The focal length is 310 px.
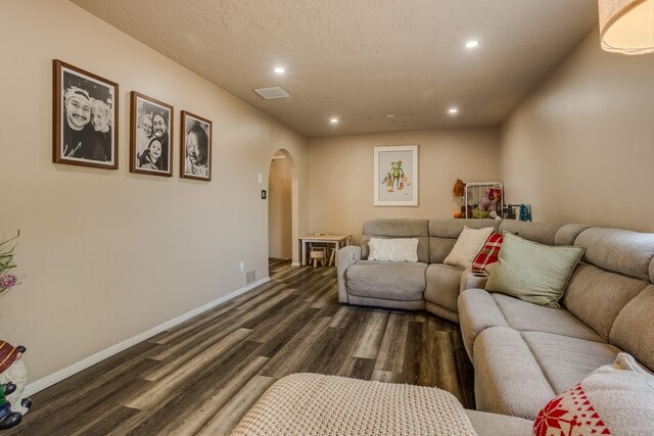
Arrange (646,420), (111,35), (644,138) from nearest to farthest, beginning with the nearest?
(646,420)
(644,138)
(111,35)

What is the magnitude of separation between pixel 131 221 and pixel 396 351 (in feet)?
7.64

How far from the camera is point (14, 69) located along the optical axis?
1763 mm

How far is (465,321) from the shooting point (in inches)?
73.5

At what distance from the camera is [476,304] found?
1.95 metres

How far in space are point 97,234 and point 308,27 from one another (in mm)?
2168

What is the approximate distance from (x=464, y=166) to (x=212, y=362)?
486 centimetres

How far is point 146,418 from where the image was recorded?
5.27 ft

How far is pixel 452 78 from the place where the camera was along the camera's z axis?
10.6 feet

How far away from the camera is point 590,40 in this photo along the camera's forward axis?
90.7 inches

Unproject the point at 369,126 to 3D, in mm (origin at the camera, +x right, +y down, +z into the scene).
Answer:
(713, -1546, 5168)

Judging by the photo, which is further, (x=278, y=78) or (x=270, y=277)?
(x=270, y=277)

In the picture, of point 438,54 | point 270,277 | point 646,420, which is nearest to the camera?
point 646,420

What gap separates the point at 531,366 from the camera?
119 cm

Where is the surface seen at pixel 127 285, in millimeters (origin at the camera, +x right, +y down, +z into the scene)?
(-1577, 532, 2426)

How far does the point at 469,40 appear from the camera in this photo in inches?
98.0

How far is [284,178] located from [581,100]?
4807 mm

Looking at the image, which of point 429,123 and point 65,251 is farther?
point 429,123

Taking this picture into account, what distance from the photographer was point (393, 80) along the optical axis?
327cm

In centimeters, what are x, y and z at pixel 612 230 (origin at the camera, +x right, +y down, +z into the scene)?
(165, 7, 178)

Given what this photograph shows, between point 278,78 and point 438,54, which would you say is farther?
point 278,78

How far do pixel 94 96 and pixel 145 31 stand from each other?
0.67 meters

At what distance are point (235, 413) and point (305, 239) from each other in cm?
388
